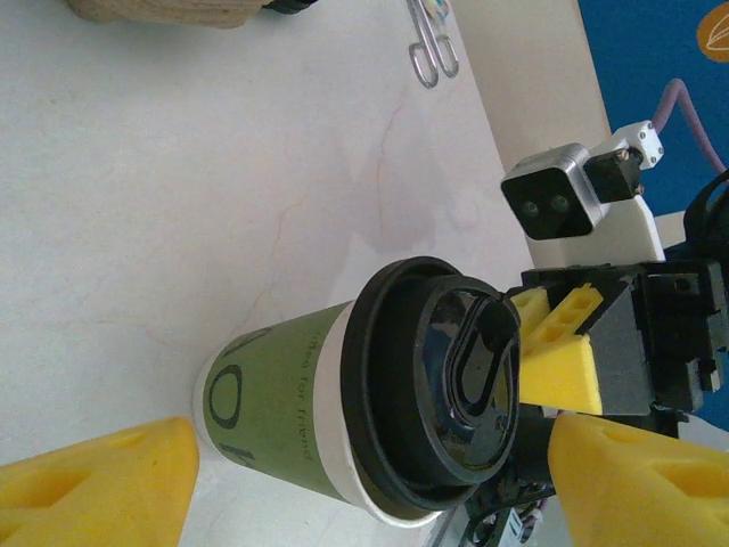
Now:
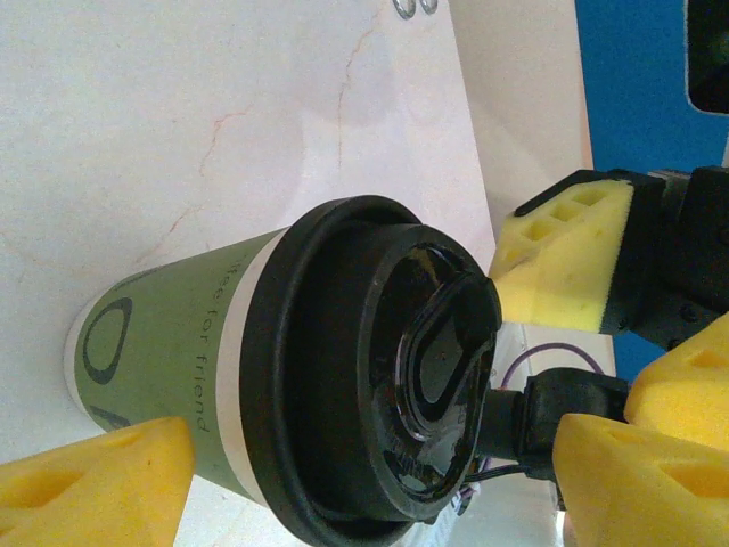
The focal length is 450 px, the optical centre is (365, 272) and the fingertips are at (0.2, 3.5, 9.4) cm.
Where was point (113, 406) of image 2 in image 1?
[239, 443]
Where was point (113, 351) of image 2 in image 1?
[232, 408]
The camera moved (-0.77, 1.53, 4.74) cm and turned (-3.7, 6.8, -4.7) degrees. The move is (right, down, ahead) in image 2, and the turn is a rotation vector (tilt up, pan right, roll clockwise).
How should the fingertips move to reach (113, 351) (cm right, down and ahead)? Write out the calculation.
In image 1: (232, 408)
Lens distortion: small
With the camera's turn undone = (232, 408) rotated by (3.7, -6.8, 4.7) degrees = (164, 368)
Shift in x = 164 - 113 = 51 px
Pixels from centre = 164 - 365 = -201 px
Depth = (focal length * move right - pixels from centre * move ahead) / shift = (450 * (-0.77) - (-201) * 4.74) / 51 = (-346.5 - (-952.74)) / 51 = 606.24 / 51 = 11.9 cm
Right of the camera = (x - centre x) * depth / focal length = (113 - 365) * 11.9 / 450 = -6.7 cm
Down from the camera = (y - centre y) * depth / focal length = (351 - 272) * 11.9 / 450 = 2.1 cm
From the fingertips = (right, down, depth) - fingertips = (-6.7, 2.1, 11.9) - (0.2, 3.5, 9.4) = (-6.9, -1.4, 2.5) cm
Between the fingers? no
